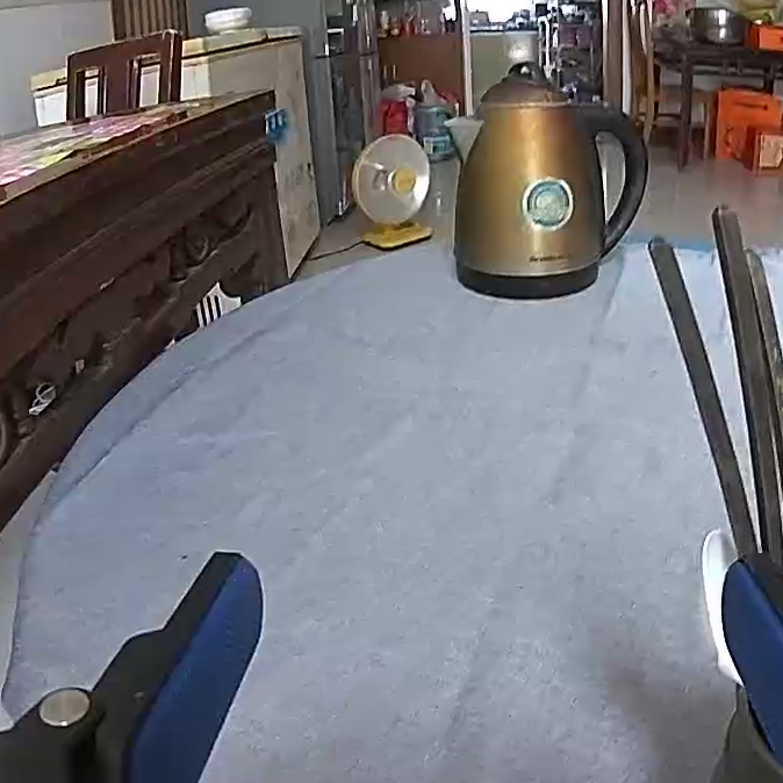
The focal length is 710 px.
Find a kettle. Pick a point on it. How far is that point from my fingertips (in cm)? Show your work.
Where the fingertips would meet: pixel (484, 560), depth ~ 13.1 cm
Kettle: pixel (534, 235), depth ~ 69.0 cm
Ahead = object depth - fingertip depth = 69.0 - 13.1 = 55.9 cm
Right of the fingertips ~ 4.9 cm
Down from the fingertips ~ -17.1 cm
Straight-line distance = sqrt(ahead**2 + right**2 + down**2) = sqrt(55.9**2 + 4.9**2 + (-17.1)**2) = 58.7 cm
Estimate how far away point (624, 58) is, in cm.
427.7
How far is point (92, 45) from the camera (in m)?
1.96
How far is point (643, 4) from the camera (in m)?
4.02
